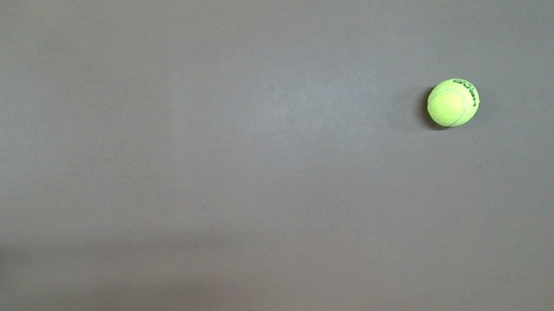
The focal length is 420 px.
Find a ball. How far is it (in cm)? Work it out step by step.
Location: (452, 100)
Edges: (453, 79), (453, 126)
Span in pixels = 126 - 79 = 47 px
Real span ≈ 6.4 cm
Depth = focal length × real span / span in pixels = 420 × 6.4 / 47 = 57.2 cm
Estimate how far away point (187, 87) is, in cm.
64.4
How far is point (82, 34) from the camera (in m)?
0.64
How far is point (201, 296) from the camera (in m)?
0.69
